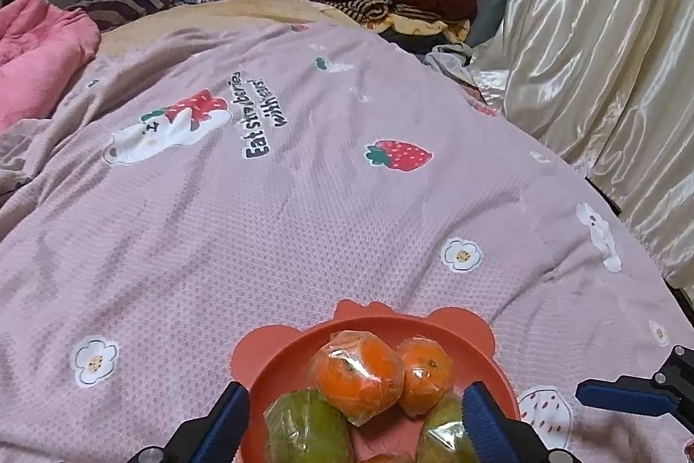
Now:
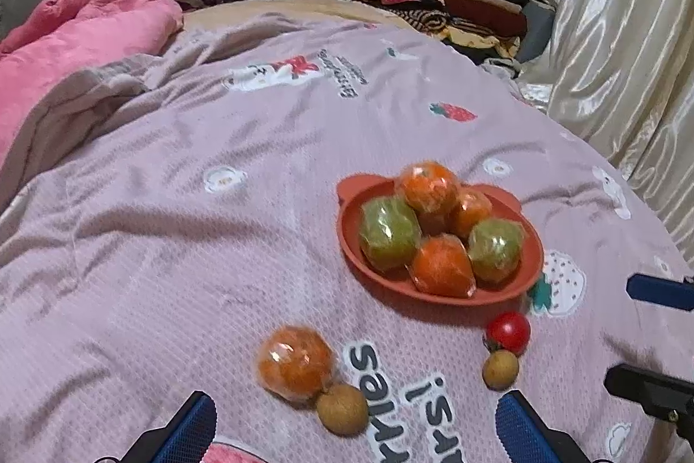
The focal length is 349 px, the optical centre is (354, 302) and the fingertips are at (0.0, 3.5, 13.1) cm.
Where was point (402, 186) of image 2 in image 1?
[316, 385]
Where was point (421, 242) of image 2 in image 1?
out of view
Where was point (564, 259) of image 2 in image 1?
[547, 396]
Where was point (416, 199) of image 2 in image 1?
[338, 407]
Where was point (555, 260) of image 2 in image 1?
[536, 405]
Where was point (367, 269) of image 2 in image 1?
out of view
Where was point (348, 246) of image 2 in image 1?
out of view
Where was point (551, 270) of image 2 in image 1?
[530, 420]
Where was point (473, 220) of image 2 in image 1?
[425, 405]
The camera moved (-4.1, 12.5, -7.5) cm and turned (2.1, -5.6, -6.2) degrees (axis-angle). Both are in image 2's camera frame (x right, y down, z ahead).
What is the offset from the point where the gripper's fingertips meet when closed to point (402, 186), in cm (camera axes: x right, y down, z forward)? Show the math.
In image 1: (316, 385)
Lens distortion: small
Corrected for the turn = (316, 385) rotated by (-2.1, 5.6, 6.2) degrees = (341, 395)
Parallax in y = 395 - 186 = 209 px
Pixels from centre = 395 - 302 = 93 px
Depth = (focal length * move down - pixels from centre * move ahead) / parallax = (349 * 12.5 - 93 * (-7.5)) / 209 = (4362.5 - (-697.5)) / 209 = 5060 / 209 = 24.2 cm
Right of the camera ~ 3.5 cm
Down from the camera ~ -8.4 cm
Offset = (right, down, depth) - fingertips = (3.5, -8.4, 24.2) - (0.0, 3.5, 13.1) = (3.5, -11.9, 11.1) cm
Between the fingers? no
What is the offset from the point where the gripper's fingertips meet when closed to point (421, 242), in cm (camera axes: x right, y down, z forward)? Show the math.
In image 1: out of view, so can't triangulate
Estimated depth ~ 22.5 cm
Right of the camera = (x - centre x) * depth / focal length = (421 - 354) * 22.5 / 349 = 4.3 cm
Down from the camera = (y - centre y) * depth / focal length = (242 - 302) * 22.5 / 349 = -3.9 cm
Offset = (right, down, depth) - fingertips = (4.3, -3.9, 22.5) - (0.0, 3.5, 13.1) = (4.3, -7.4, 9.4) cm
Between the fingers? no
